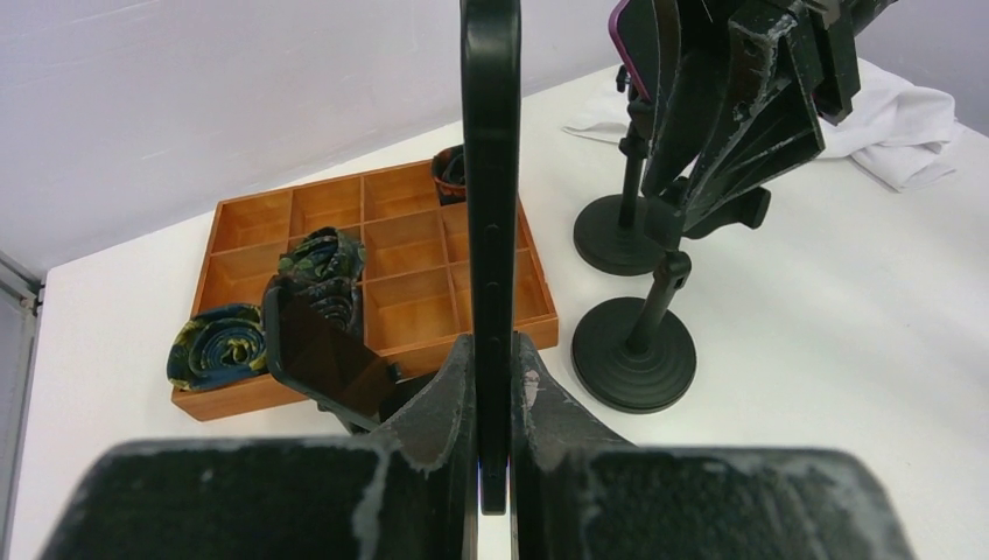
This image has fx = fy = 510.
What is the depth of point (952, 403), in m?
0.420
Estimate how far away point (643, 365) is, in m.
0.449
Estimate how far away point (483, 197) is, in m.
0.075
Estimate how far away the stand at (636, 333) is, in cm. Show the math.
True span ≈ 10.5 cm
Opposite edges: (574, 337), (687, 330)
Span in pixels = sqrt((687 - 574)^2 + (337 - 330)^2) = 113 px
Distance = focal length * true span / span in pixels = 510 * 10.5 / 113 = 47.4 cm
